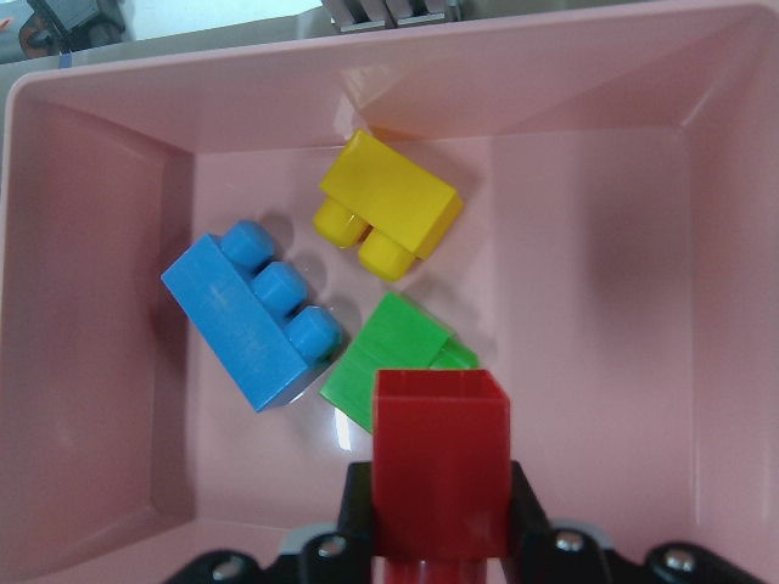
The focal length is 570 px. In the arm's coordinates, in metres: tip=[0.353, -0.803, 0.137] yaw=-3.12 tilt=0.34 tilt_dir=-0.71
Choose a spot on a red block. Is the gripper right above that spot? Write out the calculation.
Red block: pixel (442, 456)
Where the gripper would land: (484, 432)
Error right in the picture ≈ 0.008 m (measured in the arm's xy plane; from this camera angle, the point appears left of the landing spot)
Error up in the picture ≈ 0.016 m (measured in the arm's xy plane; from this camera angle, the point appears below the landing spot)
Picture right, in the arm's axes = (cos(yaw), sin(yaw)) = (cos(-3.12), sin(-3.12)) = (-1.000, -0.022)
Picture up, in the arm's axes = (-sin(yaw), cos(yaw)) = (0.022, -1.000)
Move = error right * picture right + error up * picture up = 0.008 * (-1.000, -0.022) + 0.016 * (0.022, -1.000) = (-0.008, -0.016) m
New position = tip + move = (0.353, -0.803) + (-0.008, -0.016) = (0.345, -0.819) m
Length of the move = sqrt((-0.008)^2 + (-0.016)^2) = 0.018 m
Lined up (within 0.02 m)? 0.018 < 0.02, so yes
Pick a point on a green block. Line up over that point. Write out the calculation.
Green block: pixel (398, 337)
Where the gripper would land: (484, 432)
Error right in the picture ≈ -0.036 m
Error up in the picture ≈ 0.049 m
Picture right, in the arm's axes = (cos(yaw), sin(yaw)) = (cos(-3.12), sin(-3.12)) = (-1.000, -0.022)
Picture up, in the arm's axes = (-sin(yaw), cos(yaw)) = (0.022, -1.000)
Move = error right * picture right + error up * picture up = -0.036 * (-1.000, -0.022) + 0.049 * (0.022, -1.000) = (0.037, -0.048) m
New position = tip + move = (0.353, -0.803) + (0.037, -0.048) = (0.390, -0.851) m
Length of the move = sqrt(0.037^2 + (-0.048)^2) = 0.061 m
Lined up already (within 0.02 m)? 0.061 >= 0.02, so no
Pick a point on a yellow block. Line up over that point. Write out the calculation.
Yellow block: pixel (377, 189)
Where the gripper would land: (484, 432)
Error right in the picture ≈ -0.043 m
Error up in the picture ≈ 0.122 m
Picture right, in the arm's axes = (cos(yaw), sin(yaw)) = (cos(-3.12), sin(-3.12)) = (-1.000, -0.022)
Picture up, in the arm's axes = (-sin(yaw), cos(yaw)) = (0.022, -1.000)
Move = error right * picture right + error up * picture up = -0.043 * (-1.000, -0.022) + 0.122 * (0.022, -1.000) = (0.046, -0.121) m
New position = tip + move = (0.353, -0.803) + (0.046, -0.121) = (0.399, -0.924) m
Length of the move = sqrt(0.046^2 + (-0.121)^2) = 0.129 m
Lined up already (within 0.02 m)? 0.129 >= 0.02, so no
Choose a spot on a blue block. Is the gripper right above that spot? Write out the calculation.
Blue block: pixel (239, 298)
Where the gripper would land: (484, 432)
Error right in the picture ≈ -0.118 m
Error up in the picture ≈ 0.072 m
Picture right, in the arm's axes = (cos(yaw), sin(yaw)) = (cos(-3.12), sin(-3.12)) = (-1.000, -0.022)
Picture up, in the arm's axes = (-sin(yaw), cos(yaw)) = (0.022, -1.000)
Move = error right * picture right + error up * picture up = -0.118 * (-1.000, -0.022) + 0.072 * (0.022, -1.000) = (0.120, -0.069) m
New position = tip + move = (0.353, -0.803) + (0.120, -0.069) = (0.473, -0.872) m
Length of the move = sqrt(0.120^2 + (-0.069)^2) = 0.138 m
Lined up (within 0.02 m)? 0.138 >= 0.02, so no
